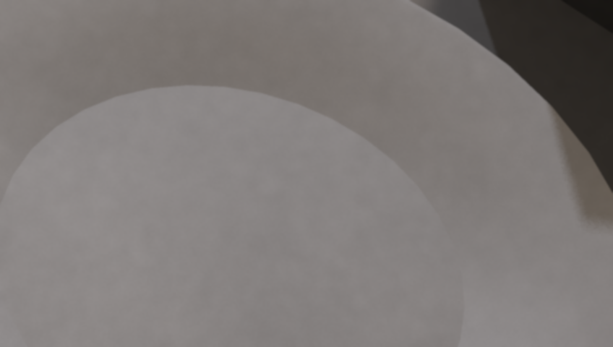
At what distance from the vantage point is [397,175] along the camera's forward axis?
522 millimetres

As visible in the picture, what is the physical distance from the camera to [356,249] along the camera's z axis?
1.628ft

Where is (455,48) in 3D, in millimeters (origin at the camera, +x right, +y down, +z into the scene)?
(52, -44, 548)

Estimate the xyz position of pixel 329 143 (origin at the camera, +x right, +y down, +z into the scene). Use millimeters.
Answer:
(8, -10, 524)

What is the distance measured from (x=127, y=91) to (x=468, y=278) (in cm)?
12.7

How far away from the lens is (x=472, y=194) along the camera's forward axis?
0.518m

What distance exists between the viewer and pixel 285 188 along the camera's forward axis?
0.506 metres

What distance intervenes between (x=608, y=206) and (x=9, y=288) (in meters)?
0.193

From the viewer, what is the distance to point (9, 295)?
453 mm

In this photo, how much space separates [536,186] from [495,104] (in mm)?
35

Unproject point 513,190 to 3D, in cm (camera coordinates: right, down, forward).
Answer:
(6.8, 0.6, 51.8)

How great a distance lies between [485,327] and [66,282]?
0.421 ft

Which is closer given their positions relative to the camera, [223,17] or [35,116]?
[35,116]

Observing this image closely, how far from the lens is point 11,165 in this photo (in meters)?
0.485

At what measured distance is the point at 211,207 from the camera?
0.494 meters

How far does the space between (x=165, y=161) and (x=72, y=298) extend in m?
0.064

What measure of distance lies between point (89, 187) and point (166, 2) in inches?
3.23

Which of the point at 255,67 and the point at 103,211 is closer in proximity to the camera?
the point at 103,211

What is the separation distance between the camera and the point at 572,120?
1.860 feet

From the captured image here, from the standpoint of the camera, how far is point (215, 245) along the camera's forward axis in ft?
1.587
